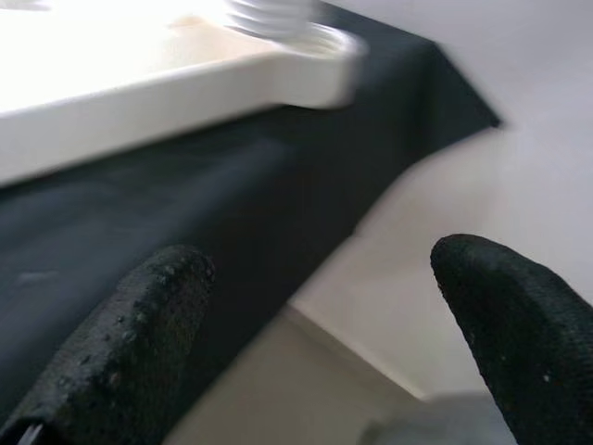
| the point at [567, 345] depth (from camera) | 6.0 centimetres. |
| sensor-to-point at [352, 371] distance | 87.6 centimetres. |
| estimated depth of the point at [529, 393] | 6.6 centimetres. |
| d(the point at [465, 258], the point at [495, 268]) | 1.0 centimetres. |
| estimated 3D distance, the point at [352, 371] to the point at [567, 345] | 88.3 centimetres. |
| nearest to cam (the point at [495, 268]|the point at [482, 74]) | The point at [495, 268]. |
| the point at [362, 340] distance from lens | 82.4 centimetres. |
| the point at [465, 258] range from camera | 8.7 centimetres. |
